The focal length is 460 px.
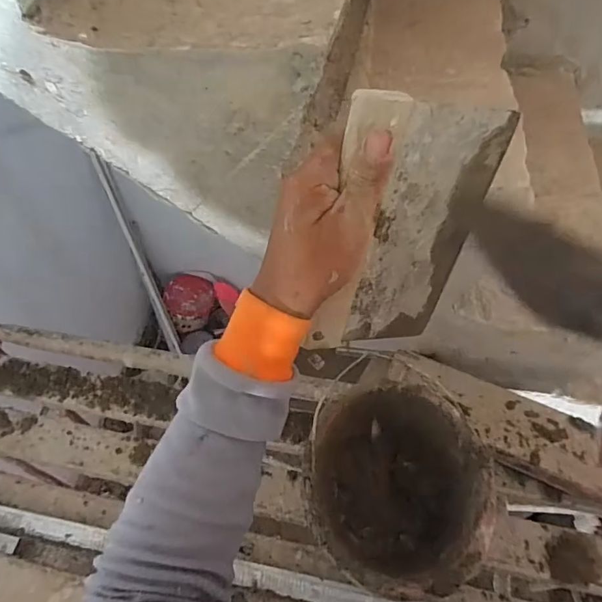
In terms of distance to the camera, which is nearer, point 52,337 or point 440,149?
point 440,149

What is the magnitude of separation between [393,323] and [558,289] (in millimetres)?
129

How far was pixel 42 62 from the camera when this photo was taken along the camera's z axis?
458 millimetres

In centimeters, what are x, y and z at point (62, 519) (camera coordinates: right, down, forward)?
(-36.5, 33.4, 71.3)

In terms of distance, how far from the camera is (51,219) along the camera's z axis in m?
1.881

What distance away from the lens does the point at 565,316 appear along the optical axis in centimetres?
31.8

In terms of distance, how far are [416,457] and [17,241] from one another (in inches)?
68.28

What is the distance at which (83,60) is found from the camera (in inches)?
17.43

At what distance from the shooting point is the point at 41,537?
693 mm

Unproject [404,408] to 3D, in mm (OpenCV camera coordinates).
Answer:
(156, 161, 698)

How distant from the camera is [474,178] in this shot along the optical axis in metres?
0.307

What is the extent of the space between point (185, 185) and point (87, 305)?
1.801m

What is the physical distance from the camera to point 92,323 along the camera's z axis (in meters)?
2.178

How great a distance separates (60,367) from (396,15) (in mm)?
926

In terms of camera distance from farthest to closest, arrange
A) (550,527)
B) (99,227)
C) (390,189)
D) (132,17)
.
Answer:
(99,227) → (550,527) → (132,17) → (390,189)

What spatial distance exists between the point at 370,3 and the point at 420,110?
0.788 metres

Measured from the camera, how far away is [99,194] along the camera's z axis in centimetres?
203.7

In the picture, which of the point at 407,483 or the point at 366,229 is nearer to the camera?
the point at 366,229

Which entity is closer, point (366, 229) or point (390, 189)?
point (366, 229)

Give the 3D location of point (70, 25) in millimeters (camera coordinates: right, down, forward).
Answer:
(-232, -278, 457)

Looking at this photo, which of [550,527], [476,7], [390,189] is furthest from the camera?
[476,7]

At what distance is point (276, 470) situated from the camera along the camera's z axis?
2.431 feet

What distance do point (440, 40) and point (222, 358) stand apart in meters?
0.752
